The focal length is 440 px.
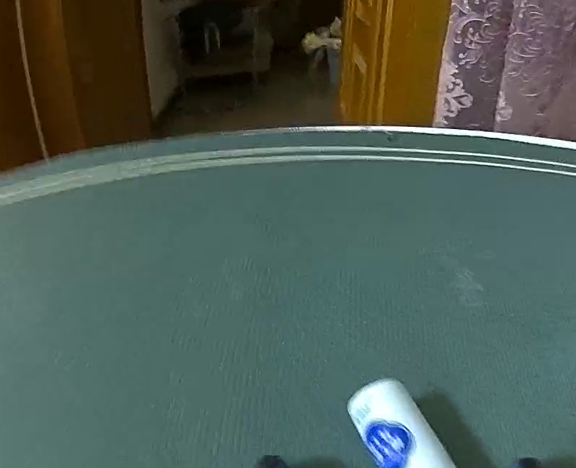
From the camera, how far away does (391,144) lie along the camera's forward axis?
274mm

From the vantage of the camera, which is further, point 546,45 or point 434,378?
point 546,45

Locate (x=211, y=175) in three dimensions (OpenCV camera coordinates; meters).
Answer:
(-0.045, -0.035, 0.257)

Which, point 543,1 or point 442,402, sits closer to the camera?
point 442,402

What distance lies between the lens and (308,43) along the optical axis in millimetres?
3277

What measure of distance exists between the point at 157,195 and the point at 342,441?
0.573 ft

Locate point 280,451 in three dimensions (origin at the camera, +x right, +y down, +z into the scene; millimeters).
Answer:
(-4, 65, 123)

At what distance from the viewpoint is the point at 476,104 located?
0.369 meters

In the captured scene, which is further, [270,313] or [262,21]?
[262,21]

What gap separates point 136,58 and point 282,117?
35.74 inches

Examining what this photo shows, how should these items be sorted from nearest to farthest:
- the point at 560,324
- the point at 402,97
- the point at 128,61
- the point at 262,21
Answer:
the point at 560,324
the point at 402,97
the point at 128,61
the point at 262,21

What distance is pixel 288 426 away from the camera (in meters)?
0.130

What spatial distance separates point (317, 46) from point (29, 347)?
3.425m

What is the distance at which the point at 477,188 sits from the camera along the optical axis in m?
0.232

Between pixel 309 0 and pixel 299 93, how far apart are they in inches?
38.01

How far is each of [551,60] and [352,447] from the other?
1.216 feet

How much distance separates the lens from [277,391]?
0.140 metres

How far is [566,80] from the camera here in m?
0.336

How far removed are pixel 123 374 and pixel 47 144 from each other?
1237 millimetres

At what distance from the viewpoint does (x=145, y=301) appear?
0.180 metres

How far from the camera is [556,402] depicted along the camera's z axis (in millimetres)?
124

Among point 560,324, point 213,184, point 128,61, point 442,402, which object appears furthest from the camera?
point 128,61

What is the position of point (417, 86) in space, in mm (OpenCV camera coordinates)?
(124, -158, 433)
